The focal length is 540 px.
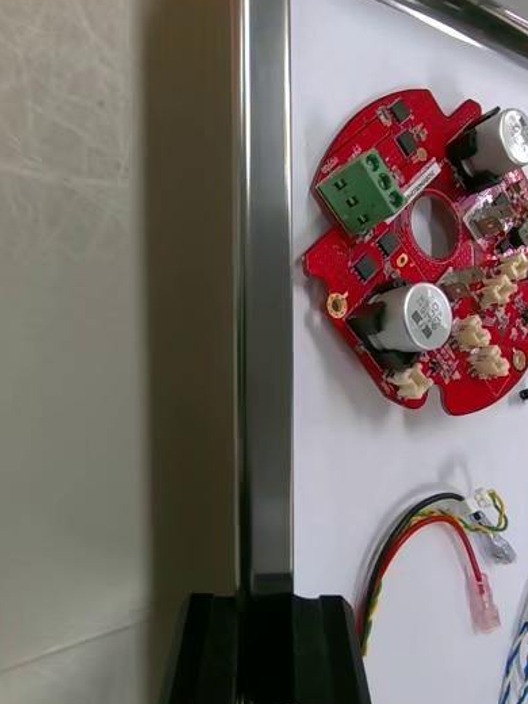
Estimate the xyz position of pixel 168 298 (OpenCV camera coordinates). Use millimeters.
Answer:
(-20, -11, 115)

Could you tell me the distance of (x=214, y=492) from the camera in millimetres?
123

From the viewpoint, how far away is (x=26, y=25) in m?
0.096

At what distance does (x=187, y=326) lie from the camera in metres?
0.117

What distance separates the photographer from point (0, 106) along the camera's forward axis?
94 millimetres

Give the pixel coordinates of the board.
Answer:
[431, 293]

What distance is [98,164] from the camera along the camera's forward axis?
4.11 inches

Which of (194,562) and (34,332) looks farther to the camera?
(194,562)

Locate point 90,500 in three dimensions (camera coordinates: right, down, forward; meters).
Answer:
(-0.035, 0.030, 0.107)

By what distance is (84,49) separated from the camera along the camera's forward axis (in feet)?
0.334

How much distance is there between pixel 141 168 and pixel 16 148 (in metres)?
0.024

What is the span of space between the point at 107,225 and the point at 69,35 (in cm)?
3.6

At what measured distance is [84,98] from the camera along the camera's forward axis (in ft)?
0.335

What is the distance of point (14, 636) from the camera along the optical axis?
10.0 cm

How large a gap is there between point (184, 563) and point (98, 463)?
3.2cm

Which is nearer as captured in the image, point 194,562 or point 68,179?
point 68,179

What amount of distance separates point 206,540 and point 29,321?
6.3 centimetres
